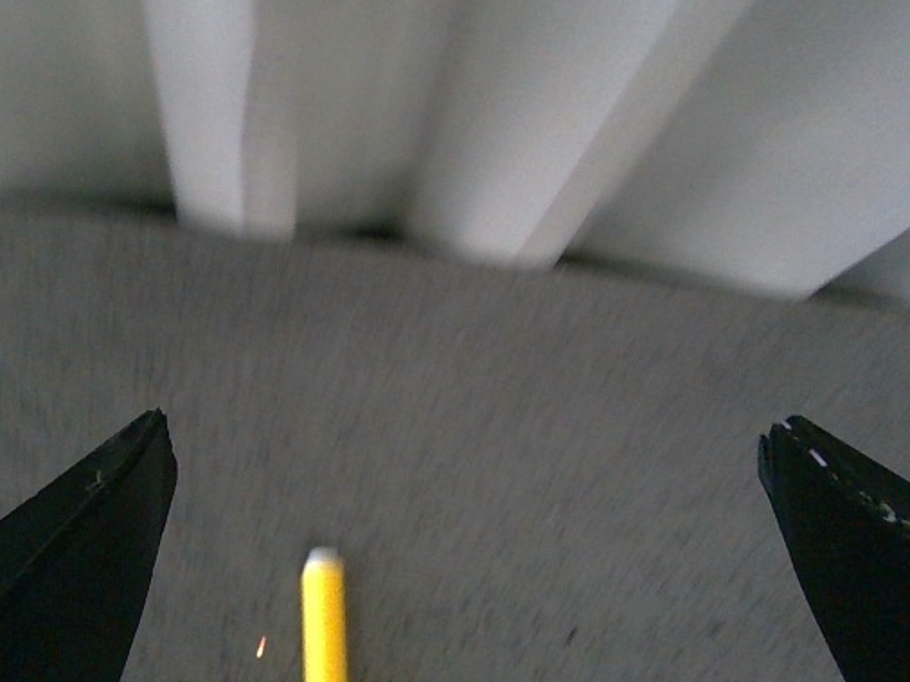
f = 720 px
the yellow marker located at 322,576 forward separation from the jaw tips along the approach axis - 116 mm
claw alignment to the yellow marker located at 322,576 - Left by 39 mm, down by 185 mm
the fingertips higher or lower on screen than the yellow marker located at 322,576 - Higher
